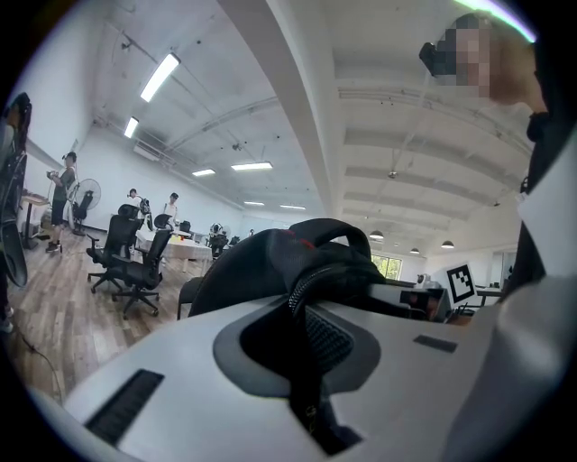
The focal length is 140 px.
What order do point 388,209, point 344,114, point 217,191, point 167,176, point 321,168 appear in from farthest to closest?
point 217,191 > point 388,209 > point 167,176 > point 344,114 > point 321,168

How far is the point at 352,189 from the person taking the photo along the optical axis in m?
4.759

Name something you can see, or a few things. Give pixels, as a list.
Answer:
- bag (262, 272)

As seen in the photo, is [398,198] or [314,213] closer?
[398,198]

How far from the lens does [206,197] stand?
18.400 feet

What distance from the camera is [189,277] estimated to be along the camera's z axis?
242.1 cm

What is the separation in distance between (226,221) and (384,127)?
7.298m

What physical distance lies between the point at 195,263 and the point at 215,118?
149.03 inches

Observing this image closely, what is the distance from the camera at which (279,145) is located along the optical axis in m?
3.348

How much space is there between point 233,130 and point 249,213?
4.673m

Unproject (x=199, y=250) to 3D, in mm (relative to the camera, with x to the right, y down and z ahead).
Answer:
(-1641, 360, 2196)

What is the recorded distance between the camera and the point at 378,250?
263.41 inches

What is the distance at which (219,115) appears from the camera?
2.242 m

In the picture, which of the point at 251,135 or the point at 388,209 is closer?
the point at 251,135

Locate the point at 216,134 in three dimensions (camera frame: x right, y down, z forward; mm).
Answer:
(-2055, -2682, 3086)

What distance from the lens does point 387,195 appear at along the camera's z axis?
4.464 m

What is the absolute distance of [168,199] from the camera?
13.433 feet

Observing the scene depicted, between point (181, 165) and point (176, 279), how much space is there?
428.5 cm
